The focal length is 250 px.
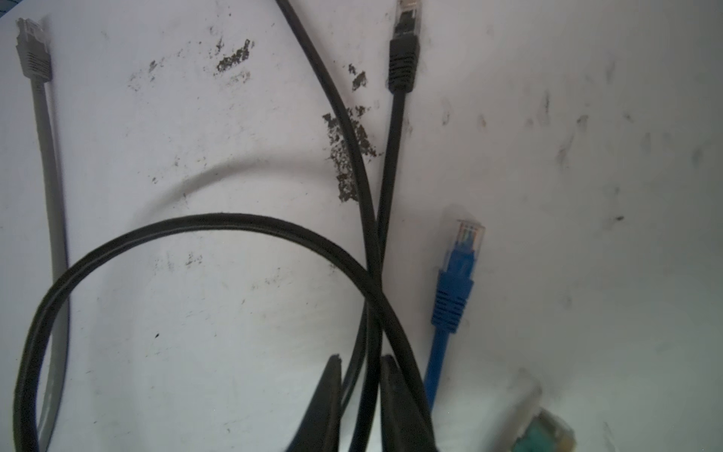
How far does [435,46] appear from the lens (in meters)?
0.125

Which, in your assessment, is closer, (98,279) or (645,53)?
(645,53)

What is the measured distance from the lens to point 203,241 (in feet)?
0.477

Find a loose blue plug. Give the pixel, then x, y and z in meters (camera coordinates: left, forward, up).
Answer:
(459, 269), at (-0.043, 0.110, -0.019)

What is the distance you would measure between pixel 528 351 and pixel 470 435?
4.1 centimetres

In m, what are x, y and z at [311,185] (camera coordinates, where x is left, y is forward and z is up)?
(0.026, 0.133, 0.018)

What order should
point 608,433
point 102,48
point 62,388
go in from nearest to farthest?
point 608,433
point 62,388
point 102,48

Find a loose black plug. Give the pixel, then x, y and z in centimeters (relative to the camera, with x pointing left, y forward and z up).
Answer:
(405, 51), at (-2.2, 12.1, 7.6)

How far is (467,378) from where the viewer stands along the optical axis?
0.356 ft

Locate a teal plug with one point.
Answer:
(548,430)

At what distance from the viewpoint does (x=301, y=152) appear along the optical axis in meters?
0.137

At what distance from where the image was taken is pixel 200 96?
0.156 meters

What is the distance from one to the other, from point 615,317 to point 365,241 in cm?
10.2

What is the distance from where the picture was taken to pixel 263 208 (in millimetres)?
139

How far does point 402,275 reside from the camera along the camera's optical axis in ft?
0.389

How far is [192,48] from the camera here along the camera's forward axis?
161mm

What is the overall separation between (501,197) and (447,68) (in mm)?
63

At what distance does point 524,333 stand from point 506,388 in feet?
0.074

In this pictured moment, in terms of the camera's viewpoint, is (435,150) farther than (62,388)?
No

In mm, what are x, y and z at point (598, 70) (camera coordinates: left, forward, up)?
(-102, 108, 61)
